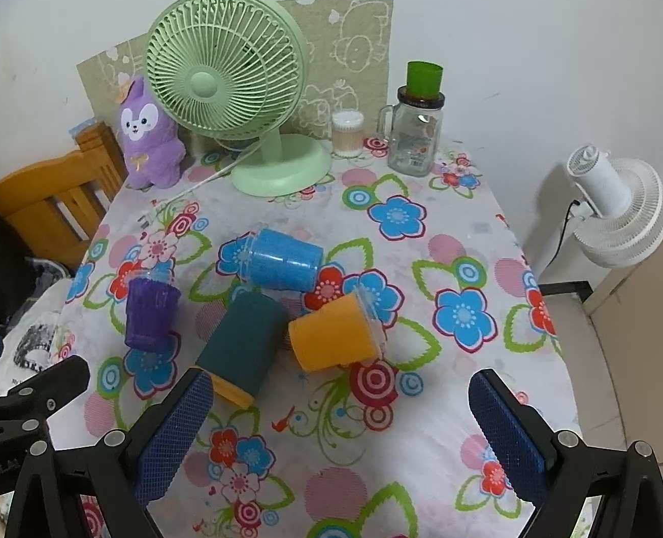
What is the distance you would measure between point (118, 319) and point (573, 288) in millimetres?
1613

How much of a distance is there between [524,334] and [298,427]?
27.7 centimetres

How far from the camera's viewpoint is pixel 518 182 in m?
0.67

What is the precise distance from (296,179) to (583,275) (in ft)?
4.31

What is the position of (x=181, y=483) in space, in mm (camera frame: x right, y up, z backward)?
(-154, -214, -233)

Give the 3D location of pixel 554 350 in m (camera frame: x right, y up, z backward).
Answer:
(0.270, -0.096, -0.299)

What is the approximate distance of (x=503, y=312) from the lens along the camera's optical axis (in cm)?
33.6

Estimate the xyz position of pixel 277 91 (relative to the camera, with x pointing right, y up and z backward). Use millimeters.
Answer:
(-62, 200, -308)

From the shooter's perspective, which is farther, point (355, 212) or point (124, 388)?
point (355, 212)

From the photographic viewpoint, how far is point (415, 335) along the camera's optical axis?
326mm

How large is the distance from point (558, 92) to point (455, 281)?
0.53m

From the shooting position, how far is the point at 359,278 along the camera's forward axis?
1.232ft

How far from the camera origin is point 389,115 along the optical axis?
19.49 inches

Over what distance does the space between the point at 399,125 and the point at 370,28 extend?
7.54 inches

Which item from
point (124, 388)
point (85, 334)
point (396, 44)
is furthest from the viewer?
point (396, 44)

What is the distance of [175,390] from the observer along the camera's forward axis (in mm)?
89

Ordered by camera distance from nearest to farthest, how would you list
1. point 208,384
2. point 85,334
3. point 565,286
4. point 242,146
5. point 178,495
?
point 208,384 < point 178,495 < point 85,334 < point 242,146 < point 565,286

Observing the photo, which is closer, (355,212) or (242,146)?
(355,212)

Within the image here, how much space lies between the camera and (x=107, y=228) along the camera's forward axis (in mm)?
467

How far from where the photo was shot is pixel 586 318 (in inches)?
42.03

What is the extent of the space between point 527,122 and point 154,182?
0.78 meters

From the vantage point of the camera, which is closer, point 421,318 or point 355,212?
point 421,318

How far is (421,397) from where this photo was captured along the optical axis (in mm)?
284
